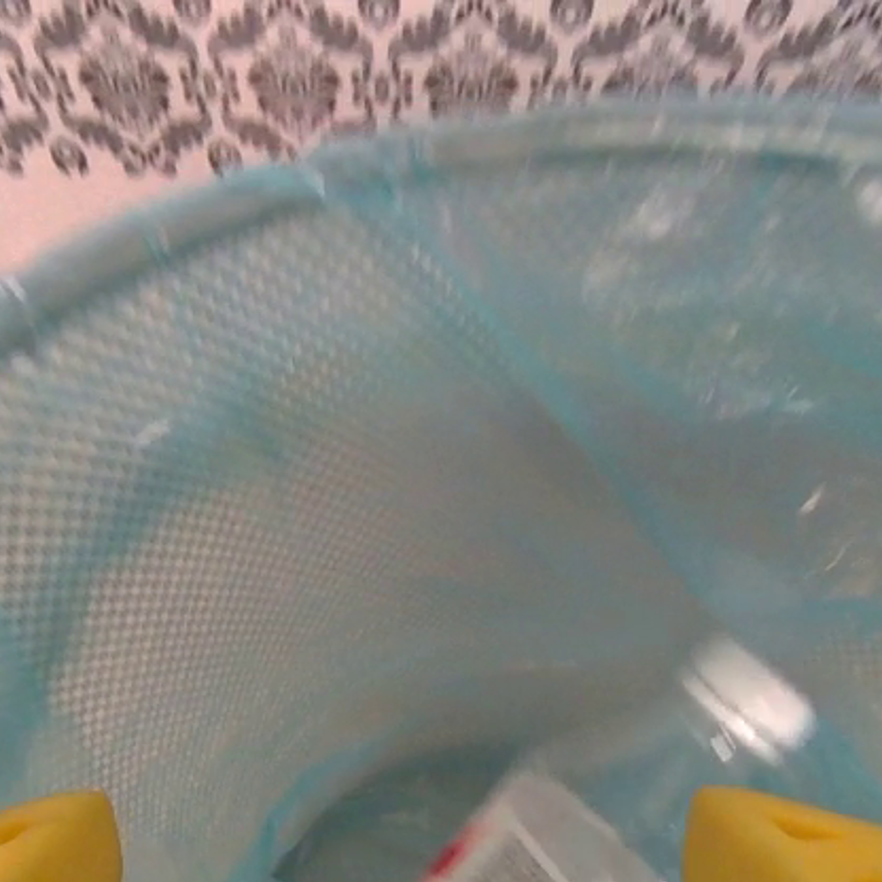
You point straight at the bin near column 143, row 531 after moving 4.4 cm to the left and 0.8 cm up.
